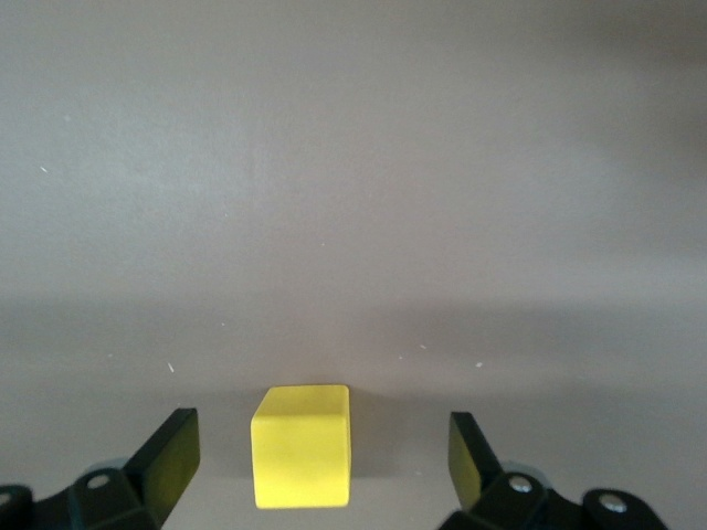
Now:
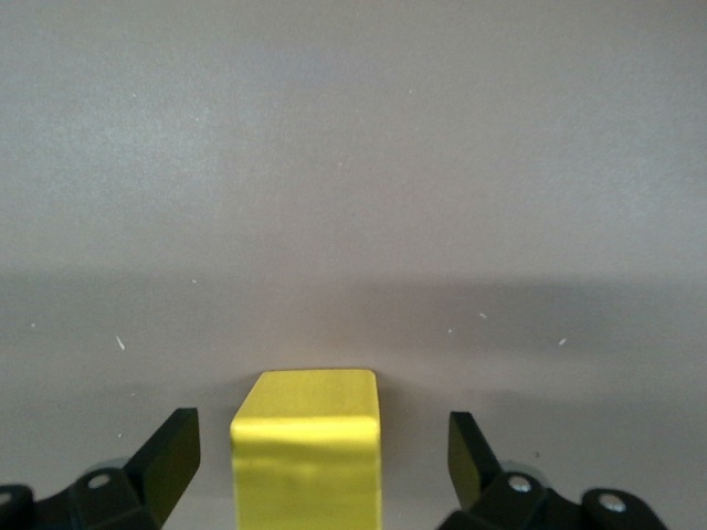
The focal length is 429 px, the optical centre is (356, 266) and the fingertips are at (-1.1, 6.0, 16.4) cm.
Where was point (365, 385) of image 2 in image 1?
[340, 396]
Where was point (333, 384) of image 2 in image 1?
[319, 395]
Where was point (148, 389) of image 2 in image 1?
[172, 401]
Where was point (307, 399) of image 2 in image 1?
[301, 405]
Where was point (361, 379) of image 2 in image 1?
[338, 391]
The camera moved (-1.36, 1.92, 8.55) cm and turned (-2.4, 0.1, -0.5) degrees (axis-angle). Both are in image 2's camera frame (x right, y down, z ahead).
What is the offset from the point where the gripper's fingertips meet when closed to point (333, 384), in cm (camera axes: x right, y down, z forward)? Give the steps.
Match in image 1: (319, 395)
Lens distortion: small
With the camera's turn undone = (319, 395) rotated by (2.4, -0.1, 0.5) degrees = (318, 375)
Shift in x = 318 − 333 = -15 px
Pixels from centre = 318 − 356 = -38 px
Depth = (focal length × move right − pixels from centre × move ahead) ÷ shift = (429 × (-1.36) − (-38) × 8.55) ÷ (-15) = (-583.44 − (-324.9)) ÷ (-15) = -258.54 ÷ (-15) = 17.2 cm
Right of the camera = (x − centre x) × depth ÷ focal length = (333 − 356) × 17.2 ÷ 429 = -0.9 cm
Down from the camera = (y − centre y) × depth ÷ focal length = (384 − 266) × 17.2 ÷ 429 = 4.7 cm
From the fingertips = (right, down, depth) − fingertips = (-0.9, 4.7, 17.2) − (-1.1, 6.0, 16.4) = (0.2, -1.3, 0.8) cm
Is that point where the fingertips would close? maybe
